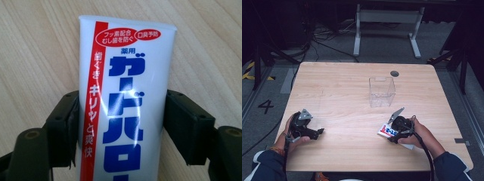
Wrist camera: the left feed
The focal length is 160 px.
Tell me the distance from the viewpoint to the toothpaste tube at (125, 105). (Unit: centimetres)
7.5 centimetres
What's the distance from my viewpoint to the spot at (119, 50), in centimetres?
7.6 centimetres
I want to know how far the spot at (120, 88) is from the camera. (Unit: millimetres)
75 millimetres
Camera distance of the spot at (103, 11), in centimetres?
11.1 centimetres
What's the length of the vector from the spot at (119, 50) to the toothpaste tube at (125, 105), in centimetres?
2.6 centimetres
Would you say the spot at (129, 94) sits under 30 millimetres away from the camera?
no
